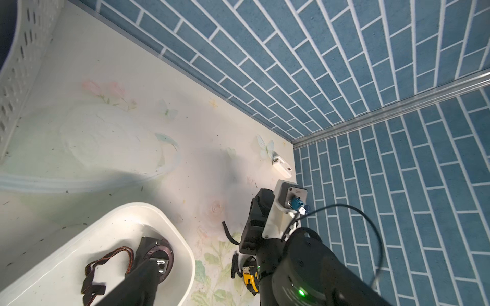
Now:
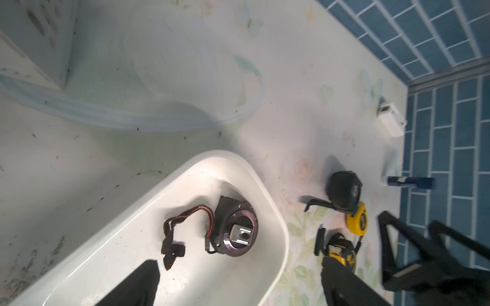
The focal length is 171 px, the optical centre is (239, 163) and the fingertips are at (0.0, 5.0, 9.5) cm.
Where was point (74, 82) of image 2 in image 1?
[10, 161]
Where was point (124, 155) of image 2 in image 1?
[51, 214]
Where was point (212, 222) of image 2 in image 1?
[132, 260]
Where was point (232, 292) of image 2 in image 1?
out of view
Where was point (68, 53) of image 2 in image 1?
[9, 141]
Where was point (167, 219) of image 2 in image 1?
[89, 263]
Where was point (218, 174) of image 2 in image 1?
[140, 220]
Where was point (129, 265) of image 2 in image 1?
out of view
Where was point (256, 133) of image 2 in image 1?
[174, 185]
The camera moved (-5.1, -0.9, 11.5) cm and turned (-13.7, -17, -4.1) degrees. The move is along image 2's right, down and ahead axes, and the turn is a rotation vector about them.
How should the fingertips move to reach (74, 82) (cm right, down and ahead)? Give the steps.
Same point in image 1: (10, 161)
Lens distortion: small
With the camera's turn undone = (10, 161) rotated by (13.7, 17, 4.1) degrees = (110, 114)
Shift in x = 110 − 74 = 36 px
Pixels from centre = 110 − 239 = -129 px
Depth = (focal length × move right − pixels from centre × move ahead) ÷ shift = (171 × (-5.1) − (-129) × 11.5) ÷ 36 = (-872.1 − (-1483.5)) ÷ 36 = 611.4 ÷ 36 = 17.0 cm
Right of the camera ≈ -16.3 cm
Down from the camera ≈ -7.6 cm
Offset = (right, down, depth) − fingertips = (-16.3, -7.6, 17.0) − (0.0, 5.0, 9.5) = (-16.3, -12.6, 7.5) cm
Would the fingertips close on that exact spot? no
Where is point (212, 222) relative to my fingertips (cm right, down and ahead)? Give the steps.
Same point in image 1: (132, 260)
Lens distortion: small, but non-square pixels can throw off triangulation
Depth ≈ 21.1 cm
Right of the camera ≈ -3.3 cm
Down from the camera ≈ 6.8 cm
Offset = (right, down, depth) − fingertips = (-3.3, 6.8, 21.1) − (0.0, 5.0, 9.5) = (-3.3, 1.8, 11.6) cm
Would the fingertips close on that exact spot? no
